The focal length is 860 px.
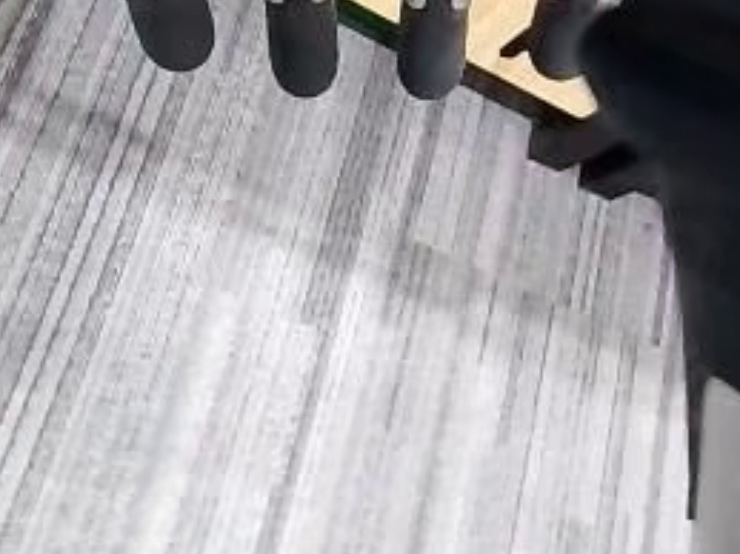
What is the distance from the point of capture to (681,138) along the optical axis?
62mm

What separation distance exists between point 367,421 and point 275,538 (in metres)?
0.116

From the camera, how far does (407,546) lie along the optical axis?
0.688 meters

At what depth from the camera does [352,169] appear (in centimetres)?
73.0

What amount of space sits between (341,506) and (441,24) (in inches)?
21.24

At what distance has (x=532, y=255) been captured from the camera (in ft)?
2.608

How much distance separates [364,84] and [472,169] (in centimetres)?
12.5

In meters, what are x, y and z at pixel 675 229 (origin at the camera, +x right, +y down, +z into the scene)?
(0.025, -0.004, 0.069)

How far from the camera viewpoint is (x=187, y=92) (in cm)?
68.7

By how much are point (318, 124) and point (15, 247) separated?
0.852 ft

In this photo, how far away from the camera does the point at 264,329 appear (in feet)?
2.205

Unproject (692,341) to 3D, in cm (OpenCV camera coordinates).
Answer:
(2.7, 0.5, 7.2)

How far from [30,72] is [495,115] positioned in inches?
15.98

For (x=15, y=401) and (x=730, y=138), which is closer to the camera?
(x=730, y=138)

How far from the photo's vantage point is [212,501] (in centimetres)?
63.3

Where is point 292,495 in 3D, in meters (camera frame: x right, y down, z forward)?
(-0.059, 0.168, 0.659)

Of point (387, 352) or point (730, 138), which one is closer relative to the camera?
point (730, 138)

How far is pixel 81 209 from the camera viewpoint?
0.635 m

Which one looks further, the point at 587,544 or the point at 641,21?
the point at 587,544

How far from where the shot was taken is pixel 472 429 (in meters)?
0.730

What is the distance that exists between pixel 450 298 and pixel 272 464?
210 millimetres
